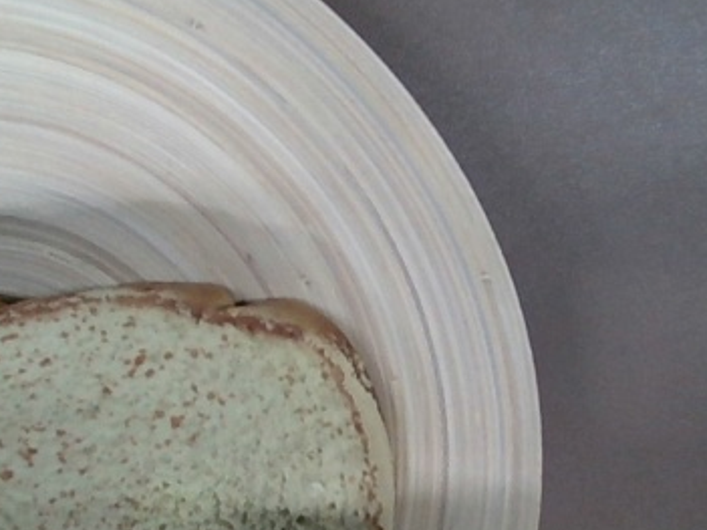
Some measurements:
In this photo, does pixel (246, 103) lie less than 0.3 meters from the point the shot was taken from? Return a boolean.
True
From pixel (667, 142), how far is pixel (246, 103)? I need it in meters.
Approx. 0.115 meters.
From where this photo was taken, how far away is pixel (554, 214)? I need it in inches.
Approx. 8.7 inches.
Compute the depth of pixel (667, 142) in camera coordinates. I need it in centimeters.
Approx. 21.7 centimeters.
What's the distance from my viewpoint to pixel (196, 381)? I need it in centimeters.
Approx. 19.8 centimeters.
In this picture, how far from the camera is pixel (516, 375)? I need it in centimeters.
Approx. 19.0 centimeters.
